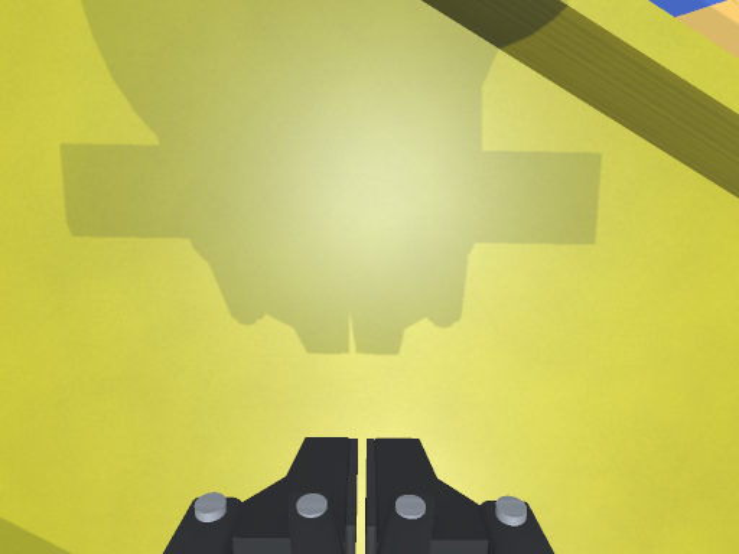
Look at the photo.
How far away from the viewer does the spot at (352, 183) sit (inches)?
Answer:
5.0 inches
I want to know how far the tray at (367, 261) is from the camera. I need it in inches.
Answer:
5.1 inches
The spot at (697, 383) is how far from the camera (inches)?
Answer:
5.3 inches
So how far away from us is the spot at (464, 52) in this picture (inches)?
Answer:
4.8 inches
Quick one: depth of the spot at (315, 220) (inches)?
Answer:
5.0 inches
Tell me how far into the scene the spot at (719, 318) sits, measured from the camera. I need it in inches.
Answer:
5.2 inches
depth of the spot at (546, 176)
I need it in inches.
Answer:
5.0 inches
